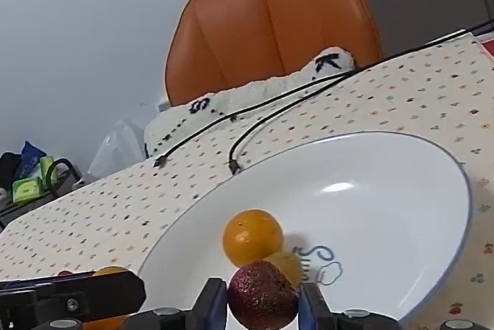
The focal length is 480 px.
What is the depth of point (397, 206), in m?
0.283
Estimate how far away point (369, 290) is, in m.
0.245
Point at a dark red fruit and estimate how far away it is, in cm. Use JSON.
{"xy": [260, 296], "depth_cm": 13.8}
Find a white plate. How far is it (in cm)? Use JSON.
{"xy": [374, 212], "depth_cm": 29.3}
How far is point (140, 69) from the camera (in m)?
1.817
